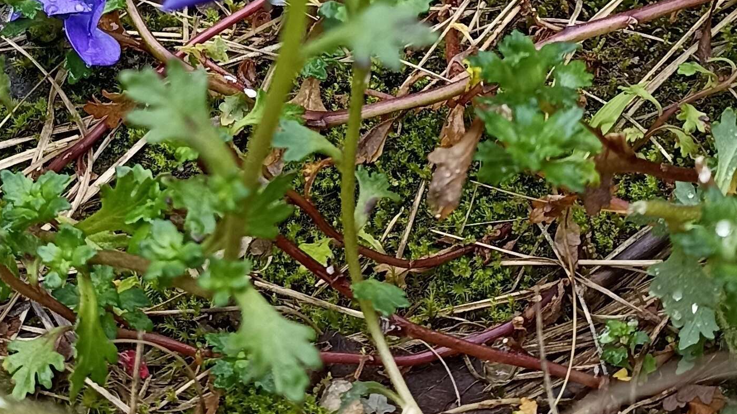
**Please report the distance between the lens and the surface at (665, 348). Tell me briefly.**
0.328 m, roughly.

**Less than 0.7 m from the camera: is that where the small green leaf at (90, 339) is? Answer yes or no.**
Yes.

**How far does the camera sit from the reddish-brown stem at (437, 334)? Tell me briefly.**
About 0.325 m from the camera.

**At what distance from the camera does the surface at (13, 222) appear? Tell me briefly.**
It's roughly 0.309 m from the lens.

**how far is it the reddish-brown stem at (437, 334) to the surface at (197, 413)
Tell me briefly.**
My estimate is 0.053 m.

**What is the distance between the small green leaf at (90, 339) and the surface at (665, 348), measured point to point? Tell me briefly.**
Around 0.123 m.

**How far back from the lens is the surface at (711, 388)? Tell me briefly.**
The depth is 0.316 m.

**At what distance from the camera does the surface at (197, 413) appear? Tell me briefly.**
0.325 m, roughly.

